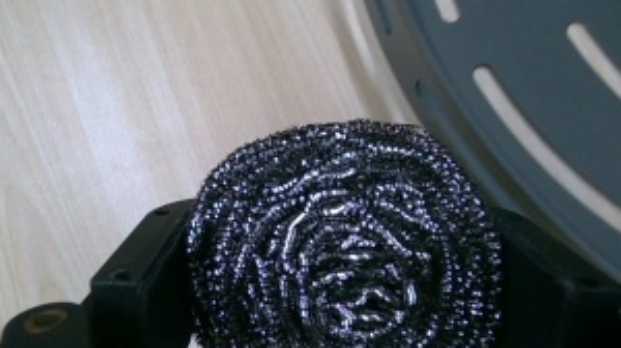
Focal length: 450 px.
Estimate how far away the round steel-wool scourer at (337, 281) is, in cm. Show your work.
Real size ~ 4.6 cm
Edge pixels: (196, 293), (497, 268)
Size in the image = sqrt((497 - 196)**2 + (293 - 268)**2) = 302 px
Depth = focal length * real size / size in the image = 450 * 4.6 / 302 = 6.9 cm
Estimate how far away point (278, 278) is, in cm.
6.5
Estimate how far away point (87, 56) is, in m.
0.19
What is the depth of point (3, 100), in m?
0.19
